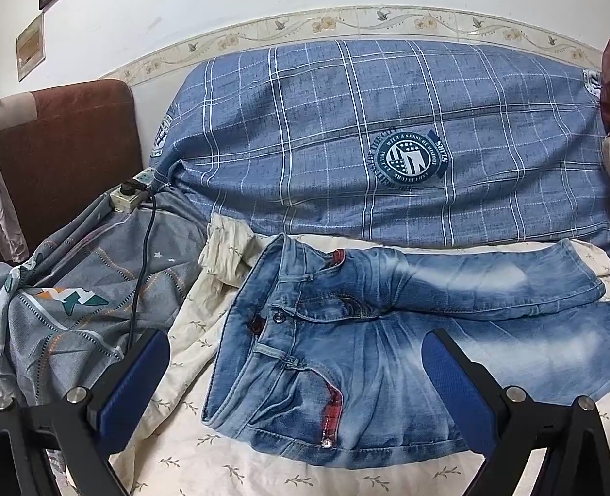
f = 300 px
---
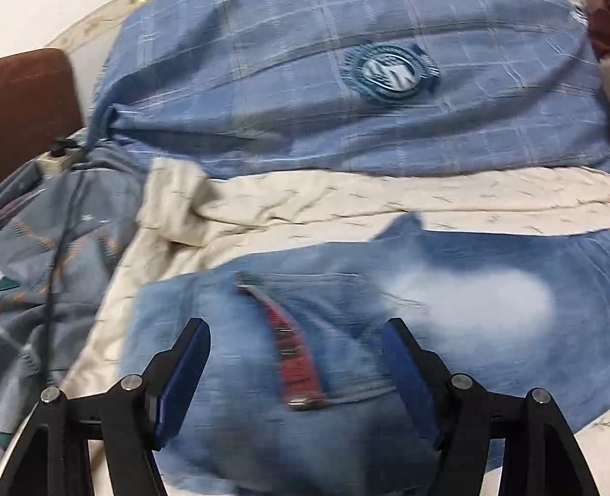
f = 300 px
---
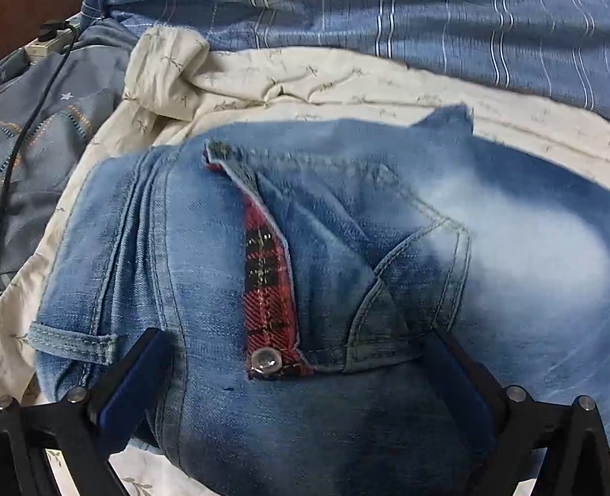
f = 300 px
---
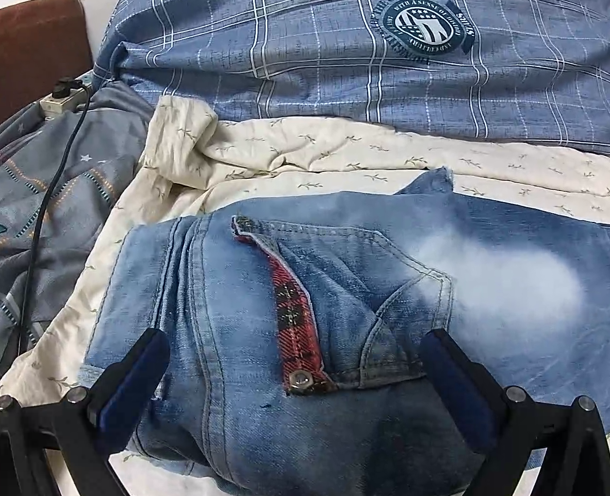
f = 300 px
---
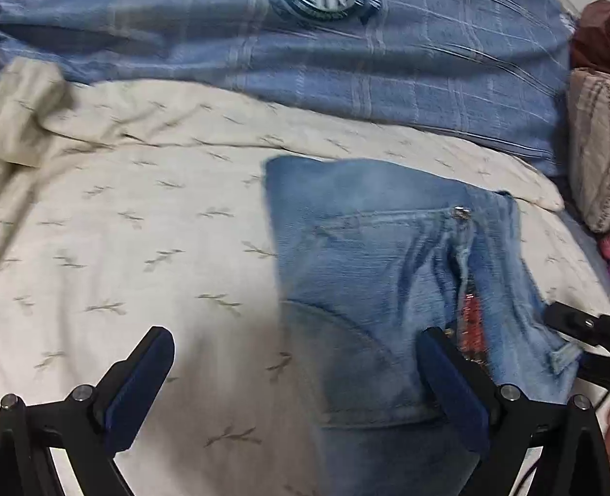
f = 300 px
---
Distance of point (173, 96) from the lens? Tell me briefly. About 29.4cm.
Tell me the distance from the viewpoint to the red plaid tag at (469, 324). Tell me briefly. Its depth is about 11.6cm.
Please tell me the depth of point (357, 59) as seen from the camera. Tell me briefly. The depth is 31.5cm.
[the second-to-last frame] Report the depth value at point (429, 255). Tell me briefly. It's 19.0cm away.
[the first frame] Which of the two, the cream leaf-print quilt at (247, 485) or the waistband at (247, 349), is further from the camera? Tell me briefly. Farther: the waistband
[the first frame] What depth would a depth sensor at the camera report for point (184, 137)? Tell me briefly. About 56.0cm.
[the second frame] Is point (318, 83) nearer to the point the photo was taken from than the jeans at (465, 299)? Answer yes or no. no
